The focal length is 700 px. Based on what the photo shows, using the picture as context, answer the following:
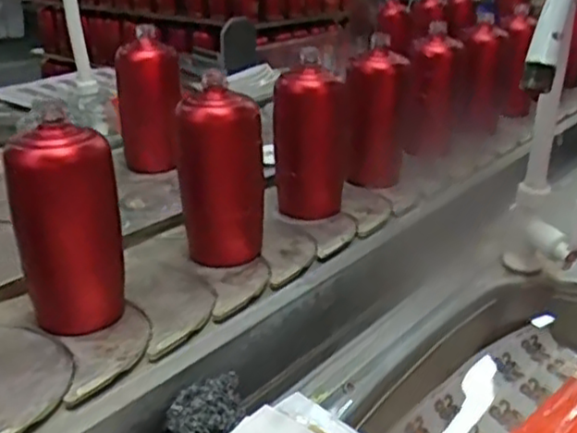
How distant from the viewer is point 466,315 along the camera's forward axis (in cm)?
69.1

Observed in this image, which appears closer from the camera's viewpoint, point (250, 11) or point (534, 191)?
point (534, 191)

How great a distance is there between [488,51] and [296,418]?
67.1 cm

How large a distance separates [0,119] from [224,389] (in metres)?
0.899

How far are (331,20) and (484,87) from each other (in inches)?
46.79

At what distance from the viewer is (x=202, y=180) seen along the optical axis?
67.9 cm

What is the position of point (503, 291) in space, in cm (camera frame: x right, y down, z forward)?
(22.5, 7.9, 73.2)

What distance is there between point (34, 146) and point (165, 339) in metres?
0.184

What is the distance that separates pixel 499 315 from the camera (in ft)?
2.404

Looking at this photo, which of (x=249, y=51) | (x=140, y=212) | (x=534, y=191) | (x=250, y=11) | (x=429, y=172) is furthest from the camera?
(x=250, y=11)

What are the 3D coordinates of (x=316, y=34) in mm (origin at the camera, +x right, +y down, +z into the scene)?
(86, -554, 2146)

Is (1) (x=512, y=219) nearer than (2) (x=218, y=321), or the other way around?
(2) (x=218, y=321)

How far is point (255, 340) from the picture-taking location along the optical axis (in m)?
0.595

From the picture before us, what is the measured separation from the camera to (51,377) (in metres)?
0.536

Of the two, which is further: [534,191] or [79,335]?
[534,191]

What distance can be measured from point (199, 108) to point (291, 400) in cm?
28.1

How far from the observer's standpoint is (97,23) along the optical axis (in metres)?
2.290

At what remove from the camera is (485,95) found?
103.6 centimetres

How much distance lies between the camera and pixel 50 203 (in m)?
0.552

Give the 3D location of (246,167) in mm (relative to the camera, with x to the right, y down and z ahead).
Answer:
(-40, -46, 673)

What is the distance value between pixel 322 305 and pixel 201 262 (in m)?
0.137

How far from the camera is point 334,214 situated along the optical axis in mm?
849

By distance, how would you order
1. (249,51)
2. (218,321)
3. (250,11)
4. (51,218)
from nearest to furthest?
(51,218) → (218,321) → (249,51) → (250,11)
